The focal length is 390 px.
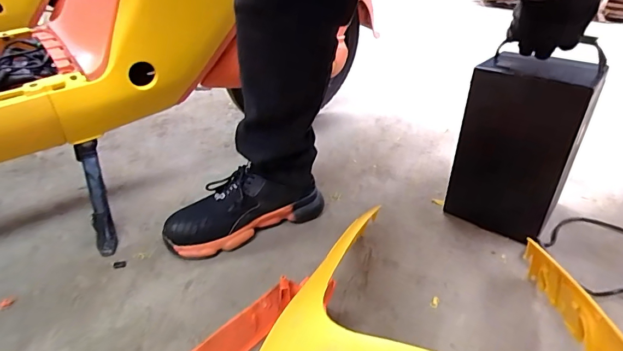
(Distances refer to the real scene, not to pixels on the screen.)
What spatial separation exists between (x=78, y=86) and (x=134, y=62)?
8.4cm

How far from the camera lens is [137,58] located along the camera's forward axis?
586 mm

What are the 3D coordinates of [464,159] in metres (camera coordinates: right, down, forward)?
(0.250, -0.026, 0.642)

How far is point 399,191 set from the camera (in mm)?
778

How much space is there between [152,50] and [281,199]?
0.30 metres

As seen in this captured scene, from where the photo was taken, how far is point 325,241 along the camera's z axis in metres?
0.66

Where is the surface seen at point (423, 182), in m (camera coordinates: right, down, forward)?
(0.233, 0.014, 0.813)

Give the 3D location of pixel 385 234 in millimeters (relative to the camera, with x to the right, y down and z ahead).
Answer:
(124, 98, 654)

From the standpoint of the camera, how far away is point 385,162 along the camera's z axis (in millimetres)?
871

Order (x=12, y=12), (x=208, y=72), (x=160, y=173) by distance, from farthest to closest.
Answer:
1. (x=12, y=12)
2. (x=160, y=173)
3. (x=208, y=72)

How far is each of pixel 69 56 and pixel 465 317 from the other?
2.217ft

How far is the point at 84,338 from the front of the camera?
0.49 metres

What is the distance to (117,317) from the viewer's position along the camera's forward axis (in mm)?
512

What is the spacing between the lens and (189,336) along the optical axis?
48.6 cm

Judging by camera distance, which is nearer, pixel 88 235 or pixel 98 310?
pixel 98 310

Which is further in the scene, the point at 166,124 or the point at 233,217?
the point at 166,124

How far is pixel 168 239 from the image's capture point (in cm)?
59.0

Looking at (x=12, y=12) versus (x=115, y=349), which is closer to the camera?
(x=115, y=349)

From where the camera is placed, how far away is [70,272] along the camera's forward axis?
0.58m

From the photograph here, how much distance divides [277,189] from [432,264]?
0.27 meters

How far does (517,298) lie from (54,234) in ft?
2.39

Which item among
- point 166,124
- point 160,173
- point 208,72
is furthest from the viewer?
point 166,124

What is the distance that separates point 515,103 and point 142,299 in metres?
0.59
